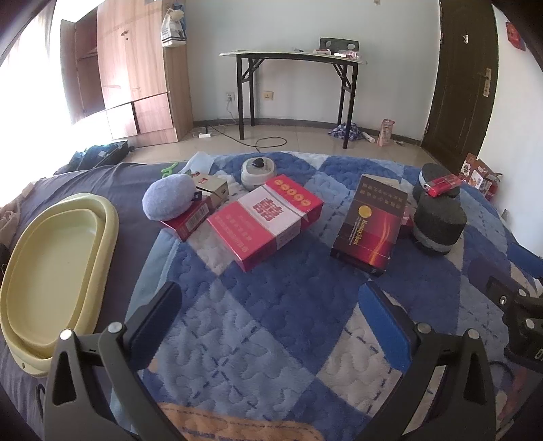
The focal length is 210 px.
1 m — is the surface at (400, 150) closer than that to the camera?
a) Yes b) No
b)
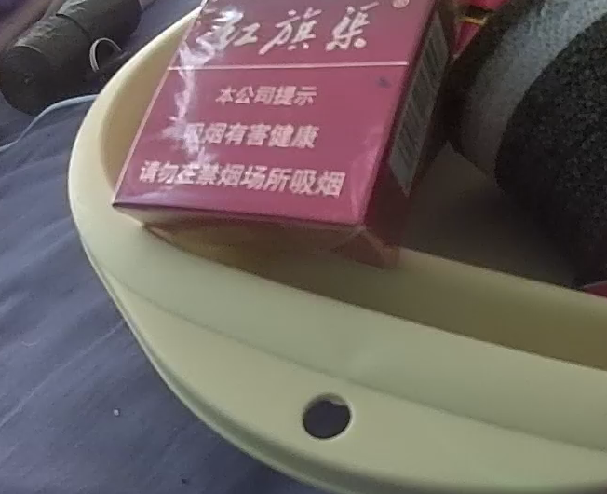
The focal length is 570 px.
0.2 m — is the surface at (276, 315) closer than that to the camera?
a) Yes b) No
a)
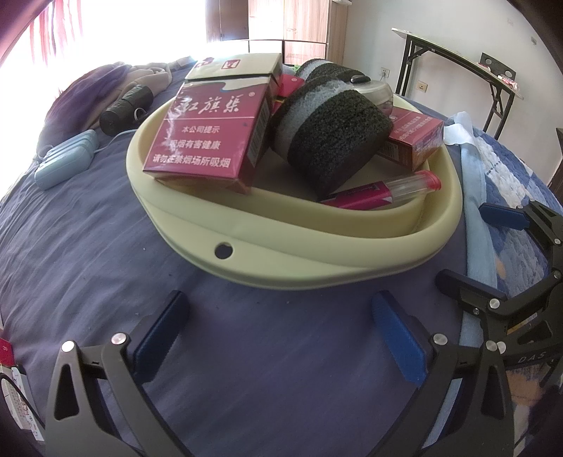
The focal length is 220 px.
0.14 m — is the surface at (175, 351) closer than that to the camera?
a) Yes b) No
a)
